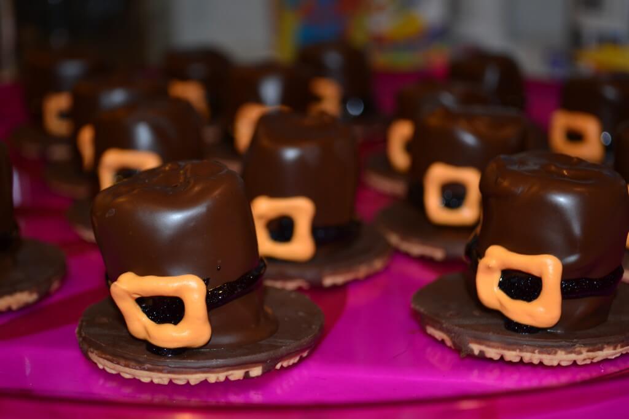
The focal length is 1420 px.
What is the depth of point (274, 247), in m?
0.393
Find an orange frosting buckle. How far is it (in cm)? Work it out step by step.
Position in the image: (168, 288)
Endpoints: (110, 288), (211, 328)
Span in pixels = √((211 − 110)² + (328 − 288)²) = 109 px
True span ≈ 2.5 cm
Distance from the camera = focal length × true span ÷ span in pixels = 1420 × 2.5 ÷ 109 = 32.6 cm
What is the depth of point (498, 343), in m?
0.342
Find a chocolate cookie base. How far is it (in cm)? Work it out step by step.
Position in the image: (203, 360)
Endpoints: (83, 352), (319, 335)
Span in pixels = √((319 − 83)² + (352 − 335)²) = 237 px
True span ≈ 5.6 cm
Distance from the camera = focal length × true span ÷ span in pixels = 1420 × 5.6 ÷ 237 = 33.6 cm
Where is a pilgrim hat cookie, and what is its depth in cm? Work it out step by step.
Position in the image: (188, 284)
Endpoints: (120, 182), (254, 376)
Span in pixels = √((254 − 120)² + (376 − 182)²) = 236 px
True span ≈ 5.5 cm
Distance from the camera = focal length × true span ÷ span in pixels = 1420 × 5.5 ÷ 236 = 33.1 cm
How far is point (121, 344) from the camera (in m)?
0.337
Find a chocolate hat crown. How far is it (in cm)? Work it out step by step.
Position in the image: (186, 238)
Endpoints: (122, 181), (276, 322)
Span in pixels = √((276 − 122)² + (322 − 181)²) = 209 px
True span ≈ 4.9 cm
Distance from the camera = focal length × true span ÷ span in pixels = 1420 × 4.9 ÷ 209 = 33.3 cm
